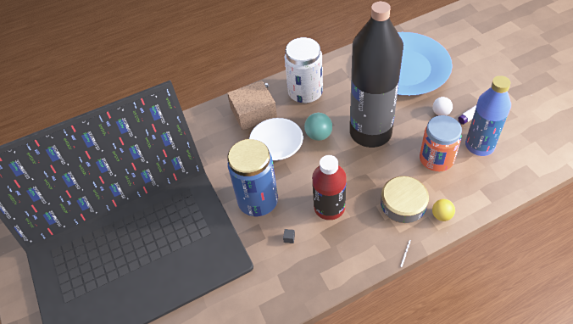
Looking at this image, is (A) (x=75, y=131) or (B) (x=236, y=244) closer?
(A) (x=75, y=131)

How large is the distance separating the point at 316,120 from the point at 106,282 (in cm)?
48.0

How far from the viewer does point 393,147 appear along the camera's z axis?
3.505 feet

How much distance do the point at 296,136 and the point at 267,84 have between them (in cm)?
16.8

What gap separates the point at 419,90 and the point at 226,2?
175.8cm

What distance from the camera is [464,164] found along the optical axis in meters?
1.030

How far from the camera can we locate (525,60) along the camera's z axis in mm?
1186

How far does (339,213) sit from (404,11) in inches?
71.62

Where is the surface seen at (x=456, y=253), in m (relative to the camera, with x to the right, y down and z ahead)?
(0.566, 0.304, 1.770)

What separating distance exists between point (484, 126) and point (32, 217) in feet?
2.692

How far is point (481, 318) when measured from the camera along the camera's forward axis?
5.367 feet

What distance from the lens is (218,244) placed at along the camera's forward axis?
954 mm

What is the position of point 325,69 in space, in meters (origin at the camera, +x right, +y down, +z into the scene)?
(0.090, -0.210, 1.213)

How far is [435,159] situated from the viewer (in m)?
0.993

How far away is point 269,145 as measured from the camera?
42.87 inches

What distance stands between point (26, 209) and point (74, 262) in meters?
0.122

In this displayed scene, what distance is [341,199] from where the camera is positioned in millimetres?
938

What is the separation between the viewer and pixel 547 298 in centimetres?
165.5

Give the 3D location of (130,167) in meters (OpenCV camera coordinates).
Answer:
(-0.279, 0.010, 0.972)
